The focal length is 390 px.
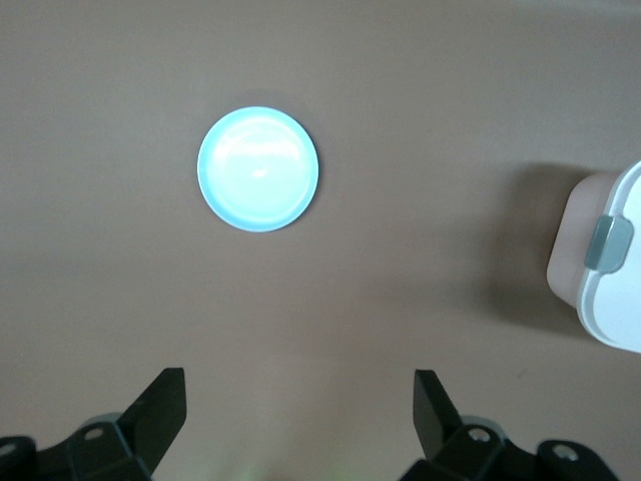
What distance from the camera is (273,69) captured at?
22.73 inches

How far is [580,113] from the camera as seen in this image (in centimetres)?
56.4

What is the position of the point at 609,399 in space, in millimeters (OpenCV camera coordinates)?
(471, 254, 634)

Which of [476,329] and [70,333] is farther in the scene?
[70,333]

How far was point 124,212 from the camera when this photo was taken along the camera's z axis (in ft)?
2.054

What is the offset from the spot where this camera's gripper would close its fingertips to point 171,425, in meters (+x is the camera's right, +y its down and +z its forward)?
(-0.044, 0.002, -0.027)

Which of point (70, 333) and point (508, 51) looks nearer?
point (508, 51)

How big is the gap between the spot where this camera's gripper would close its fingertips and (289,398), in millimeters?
542

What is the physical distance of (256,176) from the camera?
1.963 ft

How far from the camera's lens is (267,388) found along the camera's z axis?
0.664 m

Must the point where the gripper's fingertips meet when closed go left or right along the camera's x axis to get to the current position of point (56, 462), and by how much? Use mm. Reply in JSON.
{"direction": "left", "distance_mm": 59}

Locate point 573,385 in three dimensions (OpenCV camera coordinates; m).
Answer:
(0.411, 0.231, 0.633)

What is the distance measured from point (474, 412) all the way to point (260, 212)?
0.486 m

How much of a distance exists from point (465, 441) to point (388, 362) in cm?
56.4

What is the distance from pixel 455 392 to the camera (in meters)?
0.647

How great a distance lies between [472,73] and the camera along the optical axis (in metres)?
0.563

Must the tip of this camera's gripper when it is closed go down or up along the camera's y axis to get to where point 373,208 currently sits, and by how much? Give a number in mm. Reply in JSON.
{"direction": "up", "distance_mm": 118}

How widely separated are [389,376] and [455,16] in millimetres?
561

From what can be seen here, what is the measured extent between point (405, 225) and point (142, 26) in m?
0.498

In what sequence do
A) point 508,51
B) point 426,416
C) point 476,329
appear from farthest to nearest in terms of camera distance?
point 476,329 → point 508,51 → point 426,416

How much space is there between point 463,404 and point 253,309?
38.6 cm

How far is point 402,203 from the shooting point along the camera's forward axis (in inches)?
23.62

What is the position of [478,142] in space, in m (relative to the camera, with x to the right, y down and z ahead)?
(0.232, -0.153, 0.579)

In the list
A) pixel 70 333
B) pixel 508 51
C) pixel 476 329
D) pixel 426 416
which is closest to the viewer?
pixel 426 416

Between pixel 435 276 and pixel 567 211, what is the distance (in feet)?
0.692

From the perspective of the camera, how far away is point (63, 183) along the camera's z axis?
2.046ft
